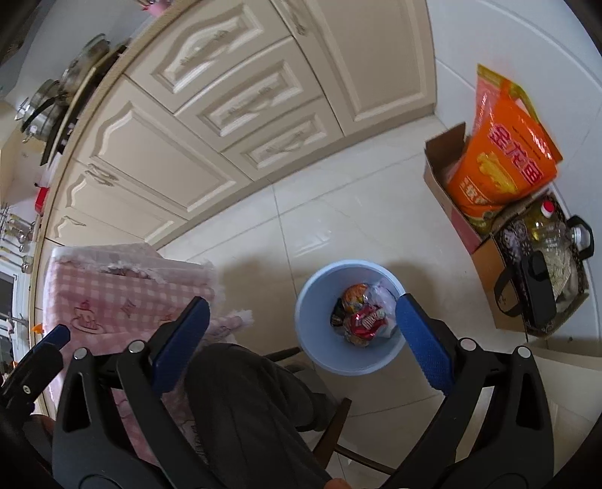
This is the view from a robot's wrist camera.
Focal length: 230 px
Comparing point <161, 170> with point <284, 398>, the nearer to the camera is point <284, 398>.
As far as I can tell, the bin near <312, 339> is 20 in from the camera.
Point <461, 221> and point <328, 390> differ in depth, and the closer of them is point <461, 221>.
The Euclidean distance from the bin near <312, 339> to point <161, 170> measures 30 in.
Straight-line distance, point <253, 176> to point <461, 221>: 30 in.
Of point <253, 176> and point <440, 383>, nearest the camera position is point <440, 383>.
